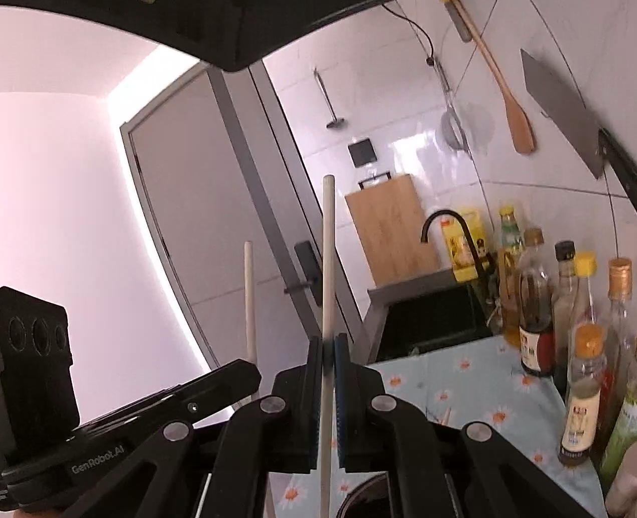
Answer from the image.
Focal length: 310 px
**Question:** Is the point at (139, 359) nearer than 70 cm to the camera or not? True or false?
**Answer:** False

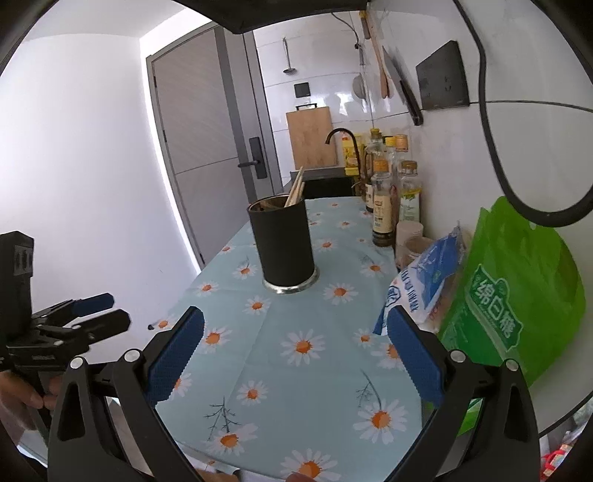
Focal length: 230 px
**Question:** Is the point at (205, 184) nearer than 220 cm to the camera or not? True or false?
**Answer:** True

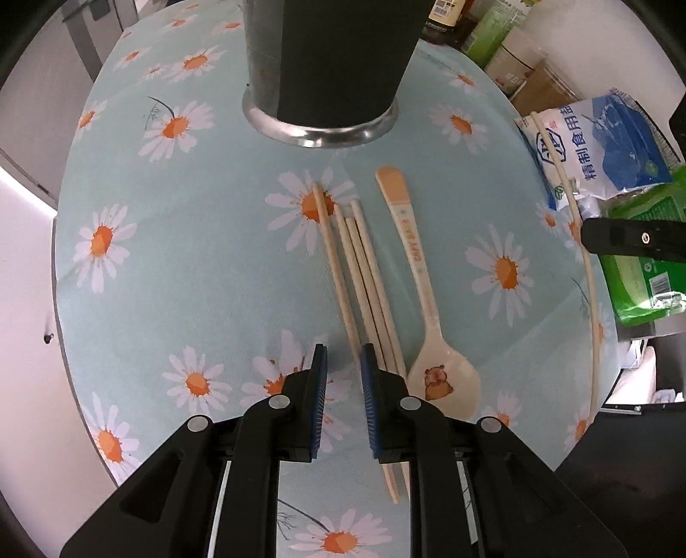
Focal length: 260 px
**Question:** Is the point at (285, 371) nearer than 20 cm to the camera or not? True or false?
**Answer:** True

